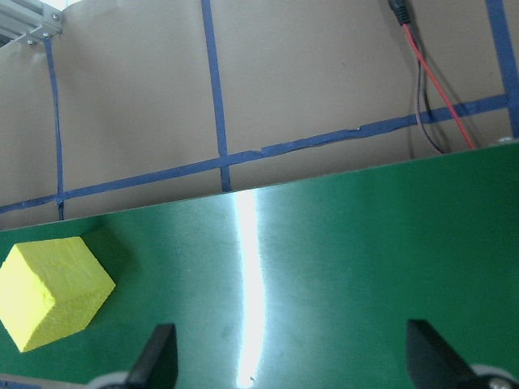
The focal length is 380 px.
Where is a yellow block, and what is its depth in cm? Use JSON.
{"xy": [52, 291], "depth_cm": 28.2}
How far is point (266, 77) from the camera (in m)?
0.345
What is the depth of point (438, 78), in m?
0.279
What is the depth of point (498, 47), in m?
0.262
